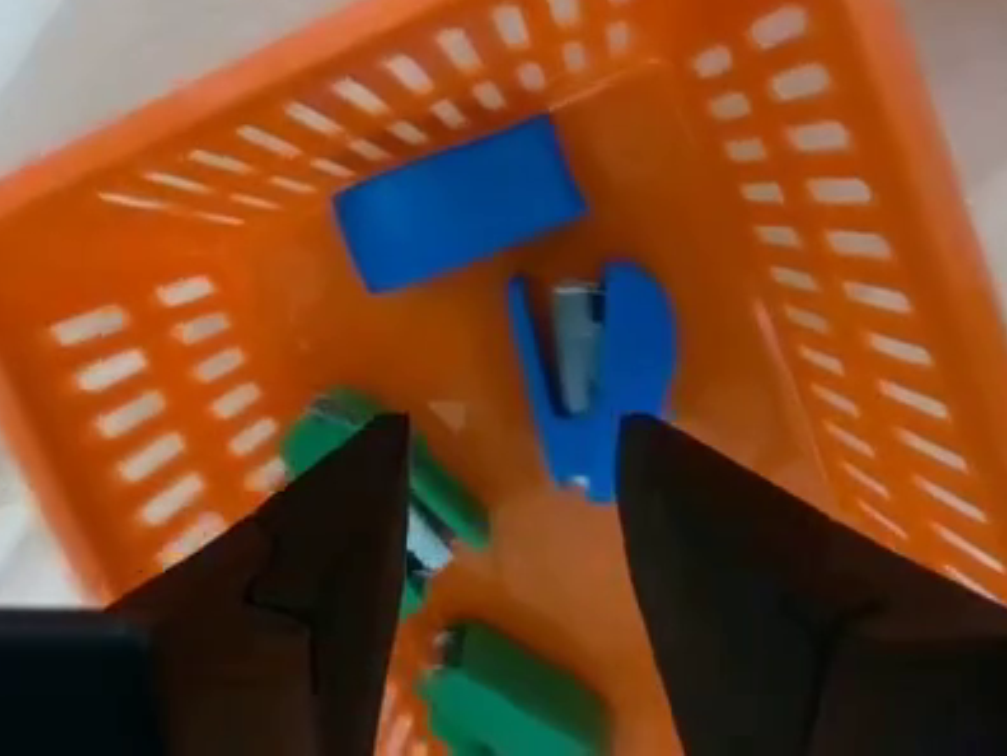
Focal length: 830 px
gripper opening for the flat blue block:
1.8 centimeters
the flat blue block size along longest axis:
3.6 centimeters
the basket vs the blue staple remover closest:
the basket
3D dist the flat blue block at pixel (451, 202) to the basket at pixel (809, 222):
5.0 centimeters
